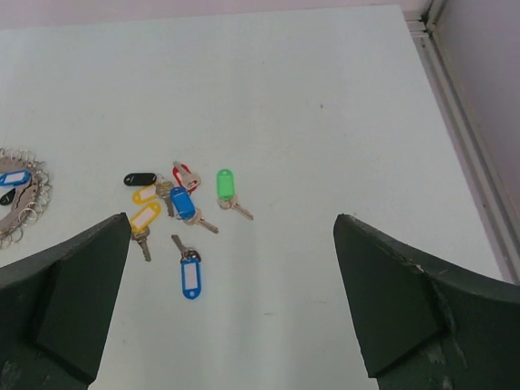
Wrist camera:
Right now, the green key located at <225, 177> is 33.3 cm from the gripper tips.
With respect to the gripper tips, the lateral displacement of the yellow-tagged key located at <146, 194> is 11.7 cm to the left.
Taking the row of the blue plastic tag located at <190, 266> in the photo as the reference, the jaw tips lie above it.
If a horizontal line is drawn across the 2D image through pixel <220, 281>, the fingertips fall above it.
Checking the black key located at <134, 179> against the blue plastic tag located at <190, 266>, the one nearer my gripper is the blue plastic tag.
